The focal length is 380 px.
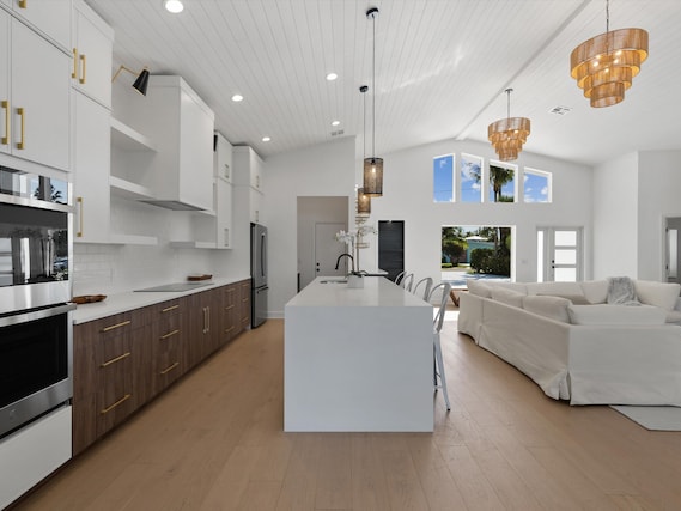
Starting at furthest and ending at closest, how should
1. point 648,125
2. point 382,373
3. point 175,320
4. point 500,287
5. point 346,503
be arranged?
point 648,125
point 500,287
point 175,320
point 382,373
point 346,503

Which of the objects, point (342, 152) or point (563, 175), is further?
point (563, 175)

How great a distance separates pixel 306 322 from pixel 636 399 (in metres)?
2.59

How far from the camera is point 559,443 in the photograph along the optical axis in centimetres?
238

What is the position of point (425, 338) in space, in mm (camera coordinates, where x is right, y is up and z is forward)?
(557, -542, 2512)

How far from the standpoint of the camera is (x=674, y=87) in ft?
17.0

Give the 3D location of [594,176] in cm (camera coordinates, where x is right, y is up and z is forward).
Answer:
(576, 180, 875)

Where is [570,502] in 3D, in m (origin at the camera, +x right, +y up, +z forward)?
(1.08, -1.16, 1.81)

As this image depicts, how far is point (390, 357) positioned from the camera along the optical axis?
2.52 metres

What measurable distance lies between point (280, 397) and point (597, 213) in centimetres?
856

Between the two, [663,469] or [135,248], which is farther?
[135,248]

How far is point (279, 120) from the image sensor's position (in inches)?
213

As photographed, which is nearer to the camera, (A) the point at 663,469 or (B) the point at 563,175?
(A) the point at 663,469

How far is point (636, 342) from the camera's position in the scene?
2.98 metres

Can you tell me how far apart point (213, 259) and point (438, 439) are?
4439 millimetres

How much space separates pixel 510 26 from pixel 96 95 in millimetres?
3958

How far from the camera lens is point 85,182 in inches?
98.0

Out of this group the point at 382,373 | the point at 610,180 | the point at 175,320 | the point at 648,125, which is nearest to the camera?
the point at 382,373

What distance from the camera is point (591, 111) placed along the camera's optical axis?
6.23 metres

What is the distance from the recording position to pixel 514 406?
2.96 meters

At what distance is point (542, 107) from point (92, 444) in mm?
7279

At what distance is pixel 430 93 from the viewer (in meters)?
5.59

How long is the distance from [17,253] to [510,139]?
209 inches
